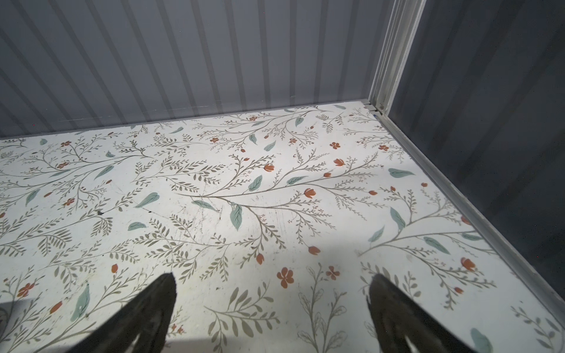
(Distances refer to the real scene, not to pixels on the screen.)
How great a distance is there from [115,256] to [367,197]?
0.30 m

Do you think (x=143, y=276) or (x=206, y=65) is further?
(x=206, y=65)

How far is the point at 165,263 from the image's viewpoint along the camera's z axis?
210mm

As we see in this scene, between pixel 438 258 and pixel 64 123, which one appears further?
pixel 64 123

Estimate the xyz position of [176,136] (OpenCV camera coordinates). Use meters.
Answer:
(-0.182, -0.064, 0.378)

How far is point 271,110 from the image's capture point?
18.25 inches

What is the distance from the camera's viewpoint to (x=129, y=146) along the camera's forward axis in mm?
365

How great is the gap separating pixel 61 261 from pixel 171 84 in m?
0.33

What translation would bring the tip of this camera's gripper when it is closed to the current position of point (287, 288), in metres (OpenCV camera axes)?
(0.015, 0.051, 0.091)

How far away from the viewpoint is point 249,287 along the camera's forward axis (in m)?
0.19

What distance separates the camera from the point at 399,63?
0.40m

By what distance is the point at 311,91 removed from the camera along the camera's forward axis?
45.0cm

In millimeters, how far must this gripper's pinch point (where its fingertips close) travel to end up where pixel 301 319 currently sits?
103

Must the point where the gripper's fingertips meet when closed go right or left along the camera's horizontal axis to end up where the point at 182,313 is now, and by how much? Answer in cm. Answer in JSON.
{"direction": "left", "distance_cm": 7.9}

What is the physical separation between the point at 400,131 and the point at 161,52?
0.50m

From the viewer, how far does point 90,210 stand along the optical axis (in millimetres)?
265

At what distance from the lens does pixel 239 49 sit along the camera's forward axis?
38.5 centimetres

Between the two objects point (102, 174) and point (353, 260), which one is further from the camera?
point (102, 174)

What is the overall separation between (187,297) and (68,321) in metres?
0.11

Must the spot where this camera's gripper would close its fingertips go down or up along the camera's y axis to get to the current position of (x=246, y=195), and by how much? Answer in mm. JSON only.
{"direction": "up", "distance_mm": 21}

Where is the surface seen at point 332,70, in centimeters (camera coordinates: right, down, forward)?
(12.9, -20.4, 42.4)

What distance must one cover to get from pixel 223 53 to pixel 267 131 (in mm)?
170

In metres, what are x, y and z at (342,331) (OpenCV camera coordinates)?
(0.057, 0.122, 0.160)

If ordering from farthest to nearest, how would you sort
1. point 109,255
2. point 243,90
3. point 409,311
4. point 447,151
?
point 243,90
point 447,151
point 109,255
point 409,311

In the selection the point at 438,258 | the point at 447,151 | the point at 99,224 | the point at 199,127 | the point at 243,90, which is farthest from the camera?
the point at 243,90

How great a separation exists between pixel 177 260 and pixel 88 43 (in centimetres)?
41.3

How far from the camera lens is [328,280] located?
18.7 centimetres
